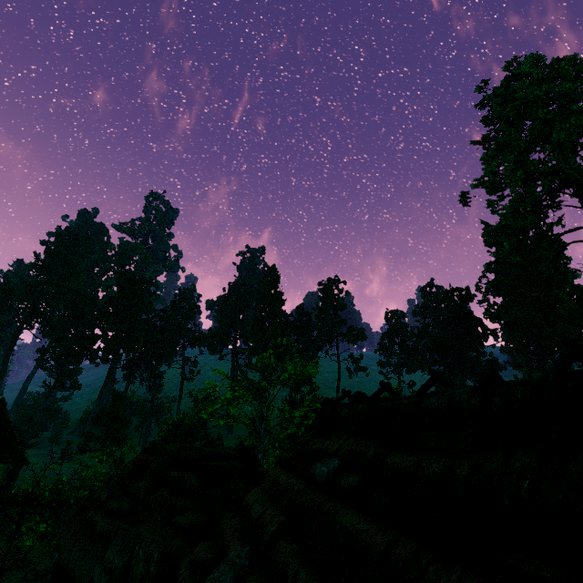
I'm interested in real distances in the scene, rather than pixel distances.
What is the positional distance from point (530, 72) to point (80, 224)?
90.3m

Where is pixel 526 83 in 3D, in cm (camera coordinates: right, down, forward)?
(2997, -2660, 3725)

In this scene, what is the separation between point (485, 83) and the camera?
41.1 metres

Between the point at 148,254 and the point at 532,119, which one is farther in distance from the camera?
the point at 148,254

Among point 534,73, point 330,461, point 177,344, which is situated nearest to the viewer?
point 330,461

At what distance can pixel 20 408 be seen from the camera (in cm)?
6175

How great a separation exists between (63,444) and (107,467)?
14926 millimetres

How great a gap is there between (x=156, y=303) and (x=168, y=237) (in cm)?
1864

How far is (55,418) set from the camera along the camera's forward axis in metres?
52.2

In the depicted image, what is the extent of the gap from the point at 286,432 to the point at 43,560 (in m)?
15.0

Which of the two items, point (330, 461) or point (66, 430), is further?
point (66, 430)

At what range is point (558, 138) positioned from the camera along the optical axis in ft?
88.4

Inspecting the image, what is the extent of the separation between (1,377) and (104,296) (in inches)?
1145

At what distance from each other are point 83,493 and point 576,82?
61.5m

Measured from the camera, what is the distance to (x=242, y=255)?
74.9 m

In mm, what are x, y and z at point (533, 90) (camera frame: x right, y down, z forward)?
(29117, -24182, 35094)

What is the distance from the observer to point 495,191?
3800cm

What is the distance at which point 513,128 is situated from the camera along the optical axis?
33688 mm

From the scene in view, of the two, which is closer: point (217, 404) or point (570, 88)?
point (217, 404)

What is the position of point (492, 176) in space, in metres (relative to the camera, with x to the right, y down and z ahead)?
(27.09, -15.54, 39.31)

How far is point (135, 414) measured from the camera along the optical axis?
190 feet

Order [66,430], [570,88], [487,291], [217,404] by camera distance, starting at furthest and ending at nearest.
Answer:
[66,430] → [487,291] → [570,88] → [217,404]

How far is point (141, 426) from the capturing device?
170 feet
